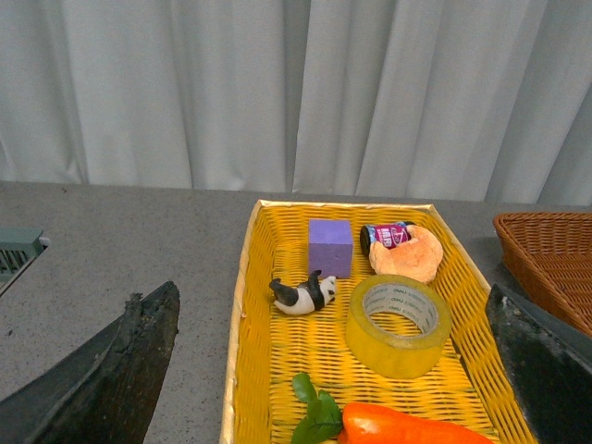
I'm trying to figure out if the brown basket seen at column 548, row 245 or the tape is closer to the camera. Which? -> the tape
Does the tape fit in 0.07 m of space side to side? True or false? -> false
